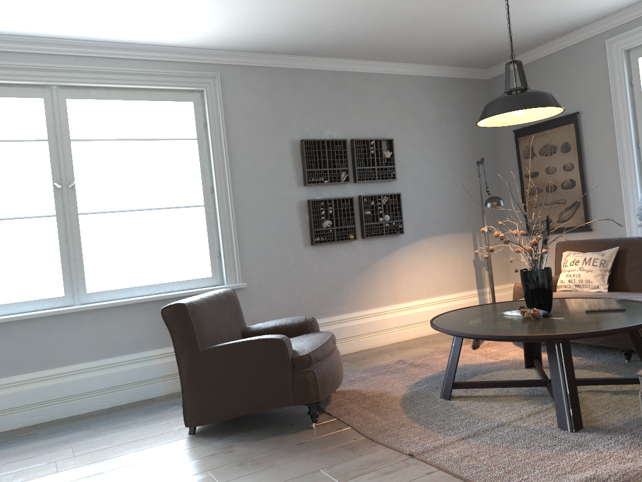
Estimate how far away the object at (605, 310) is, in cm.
318.8
